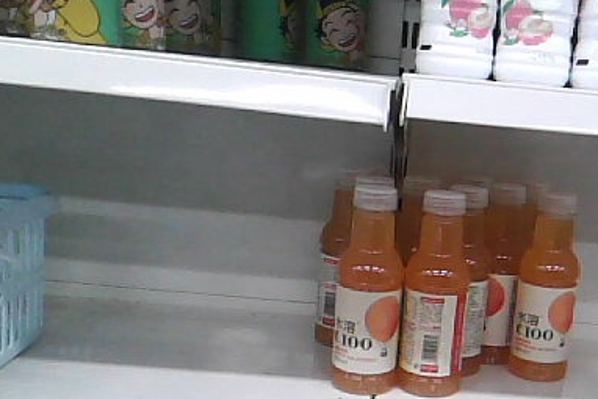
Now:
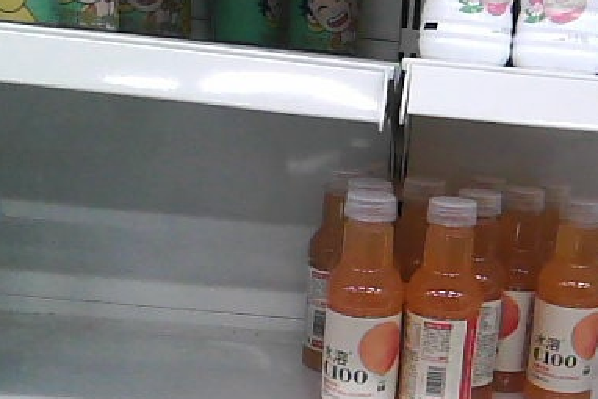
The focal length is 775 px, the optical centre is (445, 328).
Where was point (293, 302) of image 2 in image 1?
[306, 288]
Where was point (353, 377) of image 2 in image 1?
[359, 344]
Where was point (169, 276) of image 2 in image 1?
[196, 265]
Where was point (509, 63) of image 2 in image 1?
[491, 77]
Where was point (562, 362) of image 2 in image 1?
[541, 335]
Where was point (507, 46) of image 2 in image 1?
[489, 63]
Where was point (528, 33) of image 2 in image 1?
[506, 53]
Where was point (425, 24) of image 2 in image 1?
[420, 45]
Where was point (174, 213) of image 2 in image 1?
[201, 209]
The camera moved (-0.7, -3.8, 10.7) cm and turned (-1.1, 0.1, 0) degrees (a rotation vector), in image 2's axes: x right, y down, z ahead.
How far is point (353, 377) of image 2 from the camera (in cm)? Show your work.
In image 1: (359, 344)
Lens distortion: small
With the camera's turn undone = (359, 344) rotated by (1.1, -0.1, 0) degrees = (358, 329)
Disparity in y = 329 - 377 = -48 px
Pixels from centre = 329 - 328 = 1 px
Depth = (focal length * move down - pixels from centre * move ahead) / disparity = (775 * (-3.8) - 1 * 10.7) / (-48) = (-2945 - 10.7) / (-48) = -2955.7 / (-48) = 61.6 cm
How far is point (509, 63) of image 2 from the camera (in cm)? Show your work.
In image 1: (491, 77)
Lens distortion: small
With the camera's turn undone = (491, 77) rotated by (1.1, -0.1, 0) degrees = (490, 60)
Disparity in x = 490 - 509 = -19 px
Pixels from centre = 490 - 445 = 45 px
Depth = (focal length * move right - pixels from centre * move ahead) / disparity = (775 * (-0.7) - 45 * 10.7) / (-19) = (-542.5 - 481.5) / (-19) = -1024 / (-19) = 53.9 cm
